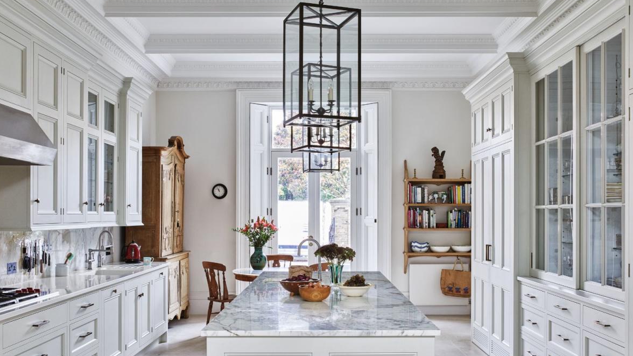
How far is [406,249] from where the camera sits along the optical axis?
7.13 meters

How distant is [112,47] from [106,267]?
221cm

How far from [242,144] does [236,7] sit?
2670mm

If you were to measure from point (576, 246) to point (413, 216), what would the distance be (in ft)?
11.2

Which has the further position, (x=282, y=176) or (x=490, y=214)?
(x=282, y=176)

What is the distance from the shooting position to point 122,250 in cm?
603

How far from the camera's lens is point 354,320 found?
2795 mm

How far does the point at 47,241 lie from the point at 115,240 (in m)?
1.46

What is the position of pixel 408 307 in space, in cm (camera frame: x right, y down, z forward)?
(53, 75, 314)

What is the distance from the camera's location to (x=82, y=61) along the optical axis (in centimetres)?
427

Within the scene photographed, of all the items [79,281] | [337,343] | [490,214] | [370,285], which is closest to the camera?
[337,343]

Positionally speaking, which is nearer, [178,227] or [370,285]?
[370,285]

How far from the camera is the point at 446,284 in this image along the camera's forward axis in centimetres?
698

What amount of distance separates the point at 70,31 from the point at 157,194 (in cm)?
247

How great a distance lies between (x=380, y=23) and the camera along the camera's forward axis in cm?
552

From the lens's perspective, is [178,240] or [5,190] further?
[178,240]

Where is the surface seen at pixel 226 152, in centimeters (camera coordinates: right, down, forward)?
(-122, -34, 734)

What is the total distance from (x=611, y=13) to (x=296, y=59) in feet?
7.17

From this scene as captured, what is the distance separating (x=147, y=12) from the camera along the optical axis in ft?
15.9

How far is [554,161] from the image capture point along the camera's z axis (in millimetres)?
4249

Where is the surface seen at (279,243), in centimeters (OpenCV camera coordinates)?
(-51, 92, 754)

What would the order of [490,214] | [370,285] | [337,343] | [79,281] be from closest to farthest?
1. [337,343]
2. [370,285]
3. [79,281]
4. [490,214]

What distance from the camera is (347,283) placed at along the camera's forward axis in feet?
11.7
